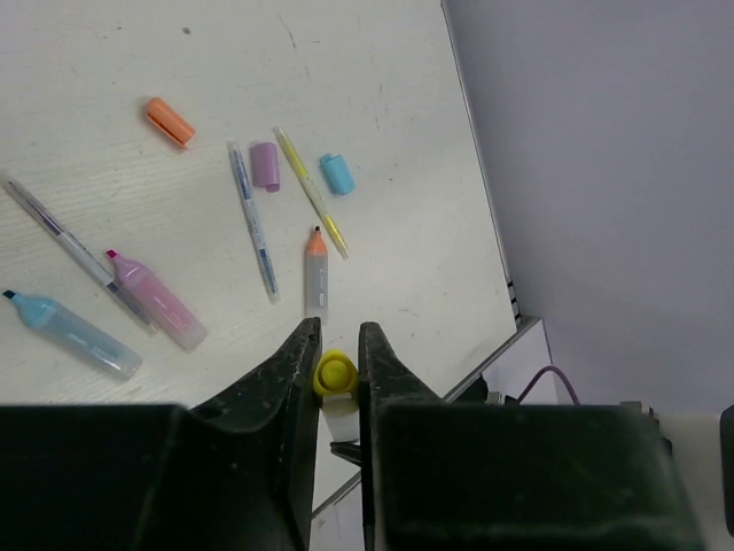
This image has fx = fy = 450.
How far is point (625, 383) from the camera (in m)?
0.714
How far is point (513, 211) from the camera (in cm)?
73.0
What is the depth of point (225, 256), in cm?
41.3
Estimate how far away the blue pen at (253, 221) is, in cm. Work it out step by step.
Actual span ~ 15.6 cm
Edges: (231, 142), (276, 301)
Apparent span = sqrt((276 - 231)**2 + (301 - 142)**2) = 165 px
Depth = focal length * actual span / apparent span = 450 * 15.6 / 165 = 42.5 cm
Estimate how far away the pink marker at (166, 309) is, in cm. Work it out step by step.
Actual span ~ 10.4 cm
Edges: (109, 250), (199, 343)
Apparent span = sqrt((199 - 109)**2 + (343 - 250)**2) = 129 px
Depth = focal length * actual span / apparent span = 450 * 10.4 / 129 = 36.3 cm
